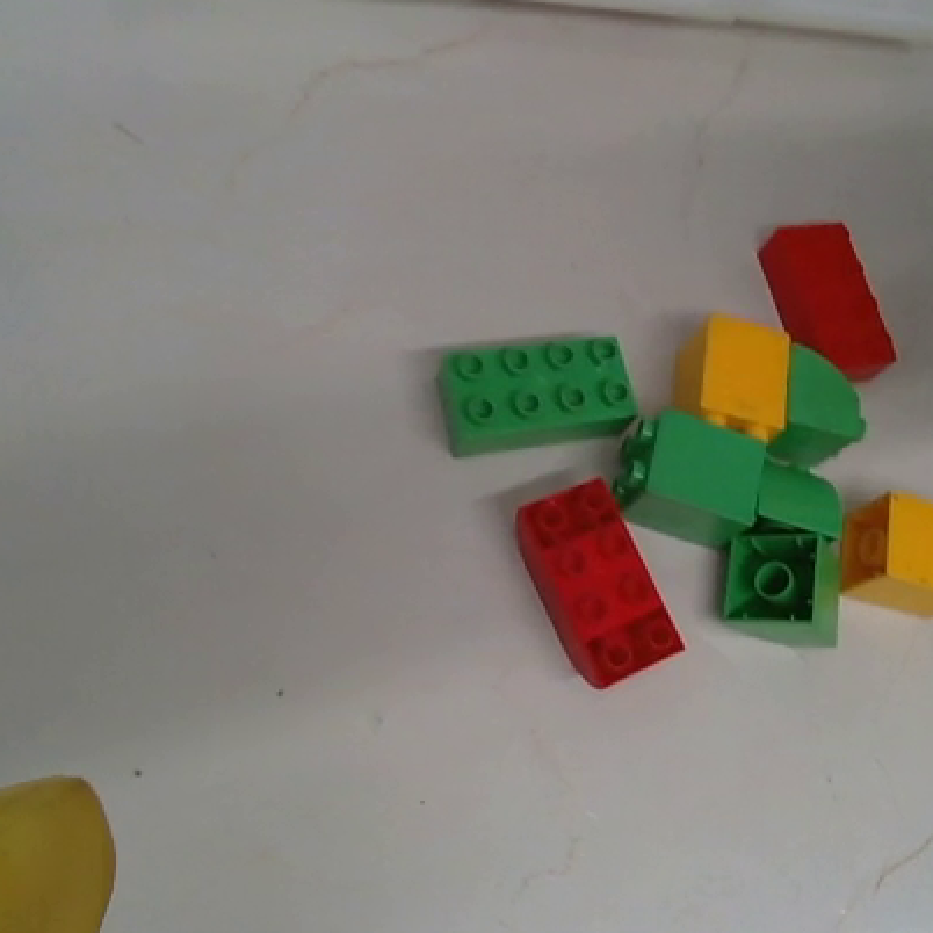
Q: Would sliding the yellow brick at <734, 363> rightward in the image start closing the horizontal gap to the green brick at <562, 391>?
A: No.
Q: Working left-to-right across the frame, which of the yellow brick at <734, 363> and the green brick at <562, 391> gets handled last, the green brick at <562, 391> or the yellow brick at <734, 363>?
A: The yellow brick.
